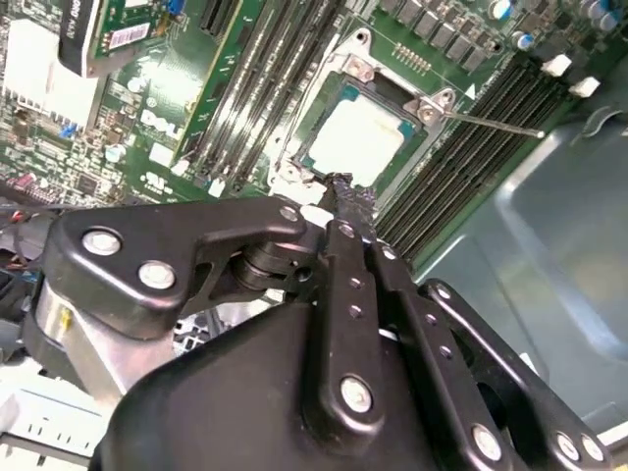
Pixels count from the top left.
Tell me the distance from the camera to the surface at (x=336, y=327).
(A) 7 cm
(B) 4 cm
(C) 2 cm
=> A
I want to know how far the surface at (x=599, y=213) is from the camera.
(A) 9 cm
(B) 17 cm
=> B
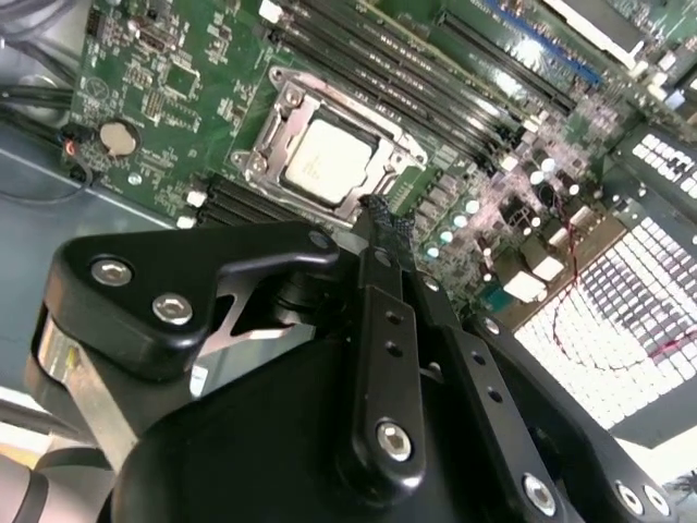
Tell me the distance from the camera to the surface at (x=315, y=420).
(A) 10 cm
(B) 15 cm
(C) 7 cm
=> C
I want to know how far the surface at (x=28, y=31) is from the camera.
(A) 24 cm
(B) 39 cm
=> A
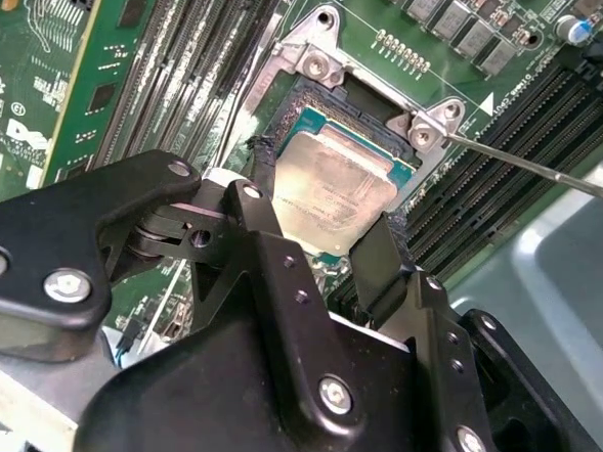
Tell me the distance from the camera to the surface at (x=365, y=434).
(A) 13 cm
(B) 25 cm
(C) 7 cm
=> C
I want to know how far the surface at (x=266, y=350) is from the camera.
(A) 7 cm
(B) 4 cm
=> A
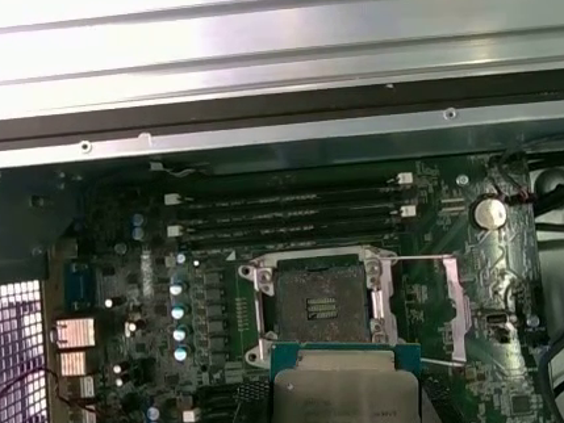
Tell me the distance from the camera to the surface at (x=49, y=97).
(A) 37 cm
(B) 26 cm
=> A
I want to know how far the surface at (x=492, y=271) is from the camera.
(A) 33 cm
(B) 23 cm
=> A
